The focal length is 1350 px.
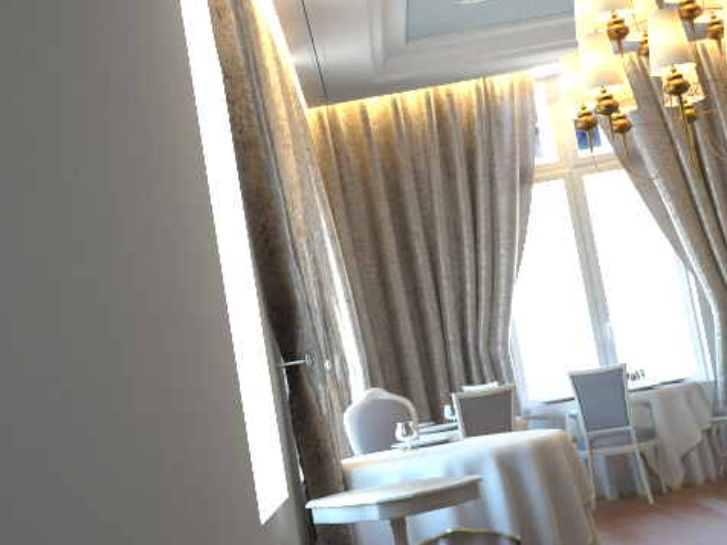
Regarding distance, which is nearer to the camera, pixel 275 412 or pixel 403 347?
pixel 275 412

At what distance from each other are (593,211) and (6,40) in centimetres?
1816

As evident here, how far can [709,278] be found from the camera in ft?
43.1

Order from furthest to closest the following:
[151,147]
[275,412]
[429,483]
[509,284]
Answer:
1. [509,284]
2. [275,412]
3. [429,483]
4. [151,147]

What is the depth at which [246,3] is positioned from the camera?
773 cm

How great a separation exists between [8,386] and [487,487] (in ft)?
17.1

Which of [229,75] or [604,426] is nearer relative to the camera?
[229,75]

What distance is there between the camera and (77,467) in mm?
2634

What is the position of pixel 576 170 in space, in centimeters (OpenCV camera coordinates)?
(215, -104, 1385)

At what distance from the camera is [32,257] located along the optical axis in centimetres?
254

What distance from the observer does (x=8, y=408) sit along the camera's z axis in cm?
223

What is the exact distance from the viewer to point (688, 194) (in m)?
13.3

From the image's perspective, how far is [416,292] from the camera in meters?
13.6

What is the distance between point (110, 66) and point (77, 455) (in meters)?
1.44

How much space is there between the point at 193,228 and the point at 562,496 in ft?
11.0

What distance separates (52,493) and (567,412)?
9.67 m

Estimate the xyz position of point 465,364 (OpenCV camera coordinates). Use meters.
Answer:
(0.98, 0.89, 13.36)

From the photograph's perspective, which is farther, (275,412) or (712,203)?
(712,203)

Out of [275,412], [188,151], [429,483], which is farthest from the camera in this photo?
[275,412]

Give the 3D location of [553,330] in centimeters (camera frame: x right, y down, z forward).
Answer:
(278, 84, 2017)

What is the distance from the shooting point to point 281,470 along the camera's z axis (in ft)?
22.8

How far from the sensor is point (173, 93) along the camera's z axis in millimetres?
4996

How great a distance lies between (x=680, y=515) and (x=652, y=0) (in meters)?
3.63
